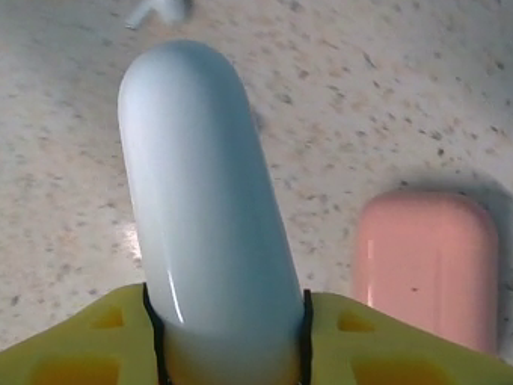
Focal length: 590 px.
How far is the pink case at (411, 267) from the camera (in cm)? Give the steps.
True size ≈ 4.4 cm
Opposite edges: (353, 262), (499, 275)
Size in pixels = √((499 − 353)² + (275 − 262)²) = 147 px
Depth = focal length × true size ÷ size in pixels = 590 × 4.4 ÷ 147 = 17.7 cm
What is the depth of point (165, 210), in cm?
8.3
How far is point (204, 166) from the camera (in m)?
0.083
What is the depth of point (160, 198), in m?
0.083
